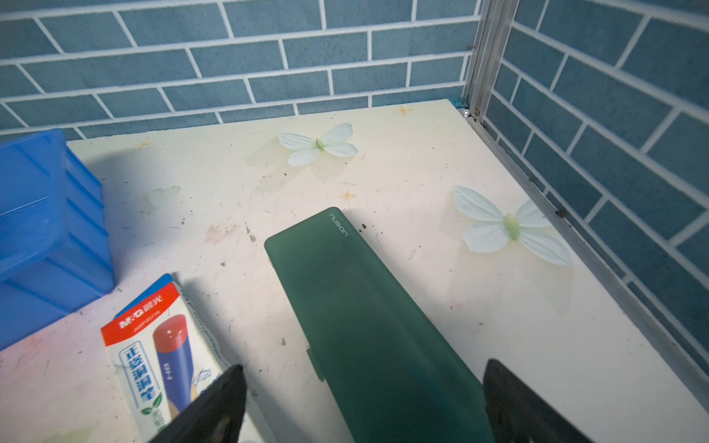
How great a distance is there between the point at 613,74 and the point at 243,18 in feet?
1.378

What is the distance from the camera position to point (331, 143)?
1.099ft

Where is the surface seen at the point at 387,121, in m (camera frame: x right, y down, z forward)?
(0.046, -0.146, 0.365)

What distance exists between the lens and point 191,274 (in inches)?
8.33

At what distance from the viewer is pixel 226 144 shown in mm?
344

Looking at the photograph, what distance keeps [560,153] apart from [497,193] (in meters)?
0.111

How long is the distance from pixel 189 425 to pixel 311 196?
0.718ft

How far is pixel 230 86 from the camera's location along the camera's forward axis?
381 millimetres

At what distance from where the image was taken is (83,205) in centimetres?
22.3

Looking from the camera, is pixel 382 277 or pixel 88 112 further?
pixel 88 112

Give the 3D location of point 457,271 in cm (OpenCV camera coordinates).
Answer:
(8.4, 3.3, 20.7)

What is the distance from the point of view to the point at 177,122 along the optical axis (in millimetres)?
406

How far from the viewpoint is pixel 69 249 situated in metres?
0.175

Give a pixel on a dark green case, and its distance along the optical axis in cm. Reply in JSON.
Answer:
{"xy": [365, 307], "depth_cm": 17.0}

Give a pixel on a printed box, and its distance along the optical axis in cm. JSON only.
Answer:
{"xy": [153, 345], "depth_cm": 16.2}

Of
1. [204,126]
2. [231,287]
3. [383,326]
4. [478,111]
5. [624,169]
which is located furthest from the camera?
[478,111]

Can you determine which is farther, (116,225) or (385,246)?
(116,225)

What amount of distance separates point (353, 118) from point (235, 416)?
1.186 ft

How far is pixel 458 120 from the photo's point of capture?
365mm
